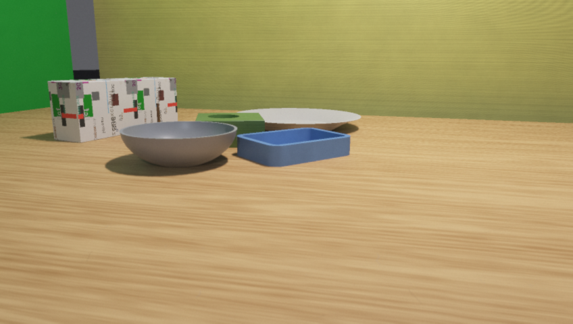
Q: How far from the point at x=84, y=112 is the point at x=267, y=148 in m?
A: 0.28
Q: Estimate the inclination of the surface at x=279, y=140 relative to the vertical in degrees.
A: 0
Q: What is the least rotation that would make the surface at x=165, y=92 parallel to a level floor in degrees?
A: 90
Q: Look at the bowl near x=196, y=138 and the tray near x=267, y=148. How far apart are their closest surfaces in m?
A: 0.01
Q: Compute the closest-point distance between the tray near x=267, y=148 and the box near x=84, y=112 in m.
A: 0.22
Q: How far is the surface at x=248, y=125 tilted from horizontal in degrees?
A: 90
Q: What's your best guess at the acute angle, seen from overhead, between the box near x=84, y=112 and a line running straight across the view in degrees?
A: 66
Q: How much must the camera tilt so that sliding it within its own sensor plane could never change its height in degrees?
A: 77
